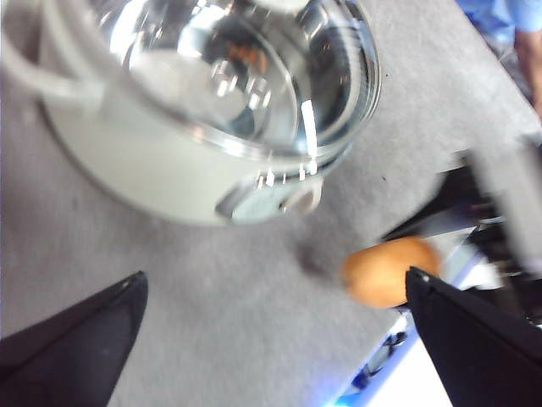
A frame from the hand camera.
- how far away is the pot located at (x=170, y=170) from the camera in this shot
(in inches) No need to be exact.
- 10 inches
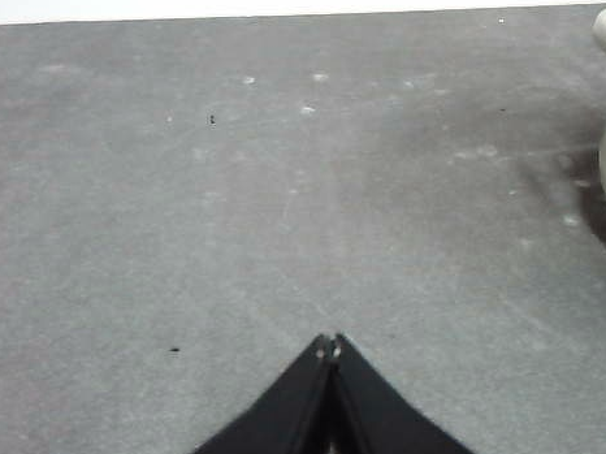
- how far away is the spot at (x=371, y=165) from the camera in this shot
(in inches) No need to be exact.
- 16 inches
